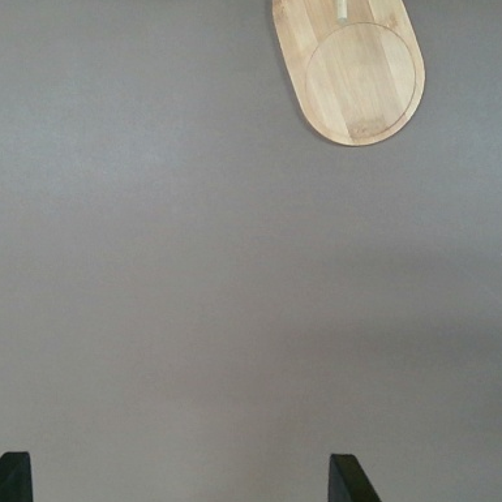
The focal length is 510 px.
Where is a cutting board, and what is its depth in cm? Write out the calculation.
Position in the image: (356, 65)
Endpoints: (289, 70), (412, 32)
Span in pixels = sqrt((412 - 289)**2 + (70 - 32)**2) = 129 px
Actual span ~ 13.7 cm
Distance = focal length * actual span / span in pixels = 510 * 13.7 / 129 = 54.2 cm
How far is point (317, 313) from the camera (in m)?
0.615
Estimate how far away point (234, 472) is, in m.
0.664
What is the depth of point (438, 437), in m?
0.633
